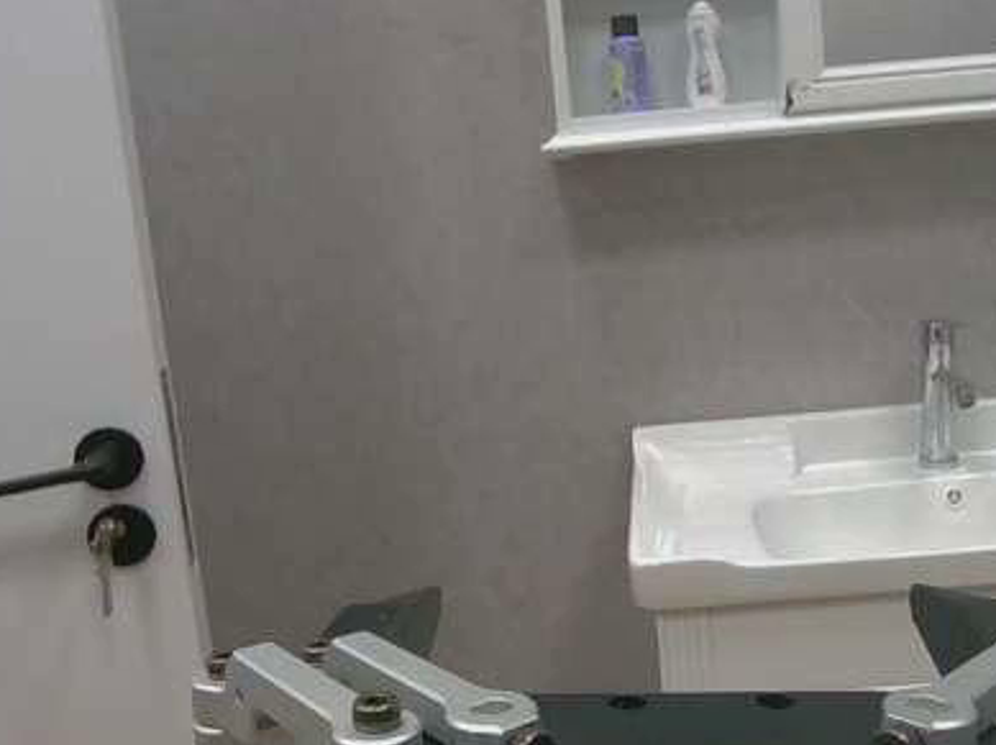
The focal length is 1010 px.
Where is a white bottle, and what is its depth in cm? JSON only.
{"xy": [705, 72], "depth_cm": 122.8}
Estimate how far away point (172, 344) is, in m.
1.244
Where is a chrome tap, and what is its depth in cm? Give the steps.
Location: (948, 392)
Opposite edges: (944, 468), (950, 324)
Apparent size = sqrt((950 - 944)^2 + (468 - 324)^2) = 144 px
Real size: about 18.7 cm
Distance from the camera = focal length * real size / apparent size = 1010 * 18.7 / 144 = 131.2 cm
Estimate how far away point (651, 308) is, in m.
1.351
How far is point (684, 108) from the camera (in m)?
1.227
